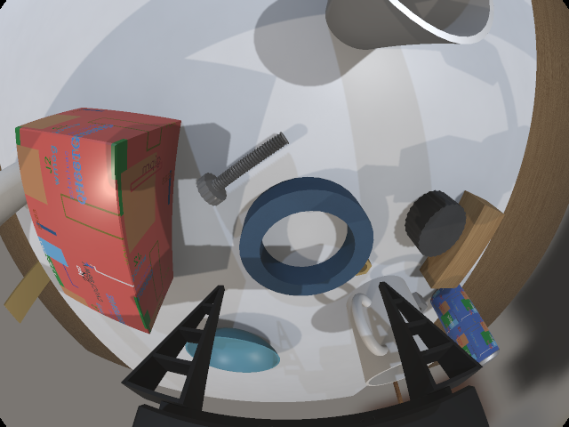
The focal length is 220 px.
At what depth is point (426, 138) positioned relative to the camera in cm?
14.5

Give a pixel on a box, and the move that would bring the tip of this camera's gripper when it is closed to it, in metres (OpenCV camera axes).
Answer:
[104,206], offset (-0.104, -0.049, -0.042)

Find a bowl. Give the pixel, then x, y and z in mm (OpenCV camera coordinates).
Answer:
[239, 351], at (-72, 223, 297)

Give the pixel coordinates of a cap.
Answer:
(435,222)

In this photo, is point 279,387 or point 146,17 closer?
point 146,17

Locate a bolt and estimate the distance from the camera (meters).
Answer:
[215,186], 0.146 meters

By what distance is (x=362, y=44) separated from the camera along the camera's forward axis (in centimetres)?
9.6

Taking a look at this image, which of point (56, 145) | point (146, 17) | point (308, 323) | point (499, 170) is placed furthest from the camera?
point (308, 323)

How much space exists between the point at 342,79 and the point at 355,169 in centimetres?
6.8

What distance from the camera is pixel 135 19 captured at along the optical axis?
89mm

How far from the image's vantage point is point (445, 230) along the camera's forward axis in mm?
159

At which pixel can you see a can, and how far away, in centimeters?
[464,324], 18.0 centimeters

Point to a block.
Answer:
[466,245]

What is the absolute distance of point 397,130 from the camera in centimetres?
14.3

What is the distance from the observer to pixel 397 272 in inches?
8.69

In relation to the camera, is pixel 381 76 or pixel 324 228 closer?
pixel 381 76

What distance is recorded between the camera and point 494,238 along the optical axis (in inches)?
54.04

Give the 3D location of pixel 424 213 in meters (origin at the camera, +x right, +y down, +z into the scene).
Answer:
(0.119, 0.000, 0.159)

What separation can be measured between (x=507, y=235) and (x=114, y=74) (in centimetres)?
271.7

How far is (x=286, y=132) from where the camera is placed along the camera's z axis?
0.145 metres

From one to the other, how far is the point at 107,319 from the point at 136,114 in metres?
0.395

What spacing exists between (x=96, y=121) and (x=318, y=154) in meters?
0.156

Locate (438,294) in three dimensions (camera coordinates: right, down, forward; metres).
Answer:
(0.215, 0.114, 0.237)
